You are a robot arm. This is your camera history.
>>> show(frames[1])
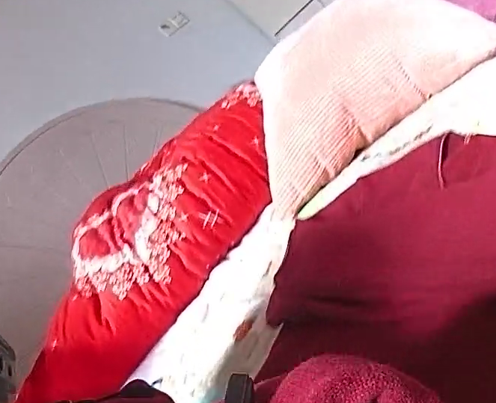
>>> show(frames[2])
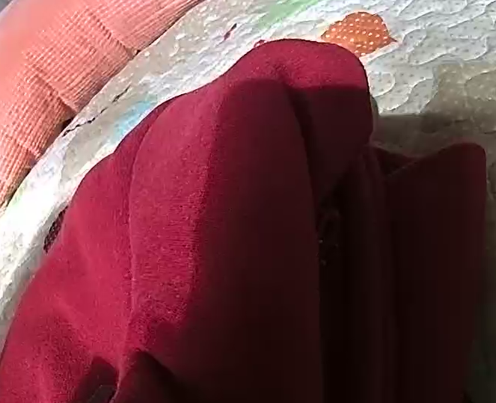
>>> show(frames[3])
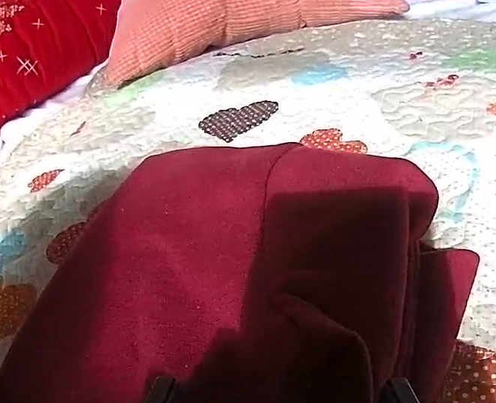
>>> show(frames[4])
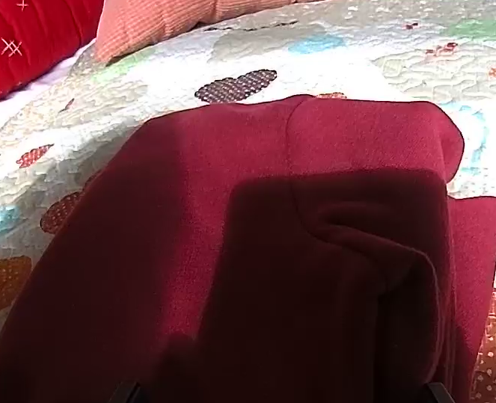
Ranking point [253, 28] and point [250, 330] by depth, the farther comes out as point [253, 28].
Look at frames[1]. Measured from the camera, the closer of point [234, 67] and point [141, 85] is point [141, 85].
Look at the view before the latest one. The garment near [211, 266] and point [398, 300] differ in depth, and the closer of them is point [398, 300].
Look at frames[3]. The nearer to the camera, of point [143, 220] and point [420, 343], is point [420, 343].
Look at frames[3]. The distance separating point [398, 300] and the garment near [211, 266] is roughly 3.2 in.
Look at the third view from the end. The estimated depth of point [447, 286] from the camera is 4.1 in.
